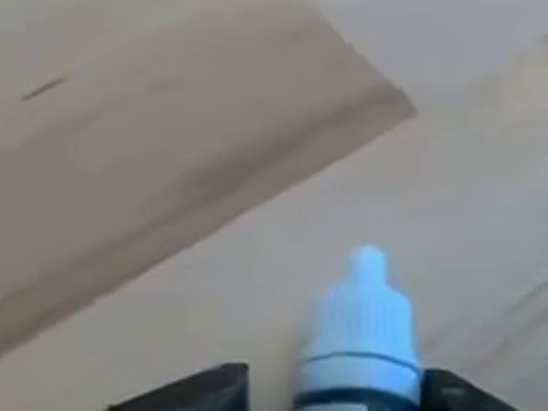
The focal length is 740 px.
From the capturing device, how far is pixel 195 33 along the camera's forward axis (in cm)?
15.1

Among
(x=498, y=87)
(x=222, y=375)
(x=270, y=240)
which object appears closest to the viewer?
(x=222, y=375)

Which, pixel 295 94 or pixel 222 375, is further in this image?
pixel 295 94

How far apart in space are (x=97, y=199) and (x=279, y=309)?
0.037 meters

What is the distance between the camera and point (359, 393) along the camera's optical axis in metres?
0.099

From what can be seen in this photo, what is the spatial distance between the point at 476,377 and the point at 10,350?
0.072 meters

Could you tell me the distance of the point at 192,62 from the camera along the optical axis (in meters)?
0.146

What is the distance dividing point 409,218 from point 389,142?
0.054 ft

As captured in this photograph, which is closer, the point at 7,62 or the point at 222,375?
the point at 222,375

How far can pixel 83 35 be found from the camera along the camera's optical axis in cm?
14.8

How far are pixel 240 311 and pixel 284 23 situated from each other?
0.212 ft

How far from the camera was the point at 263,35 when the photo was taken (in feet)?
0.497

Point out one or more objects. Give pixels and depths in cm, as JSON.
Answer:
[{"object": "white cap", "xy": [364, 327], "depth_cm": 10.6}]

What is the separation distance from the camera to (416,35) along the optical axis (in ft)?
0.505

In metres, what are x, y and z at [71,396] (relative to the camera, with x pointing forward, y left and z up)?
(0.108, 0.030, -0.028)

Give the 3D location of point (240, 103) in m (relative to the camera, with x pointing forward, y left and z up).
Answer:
(0.141, 0.006, 0.019)

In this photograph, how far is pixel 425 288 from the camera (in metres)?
0.122

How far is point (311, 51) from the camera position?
150 mm
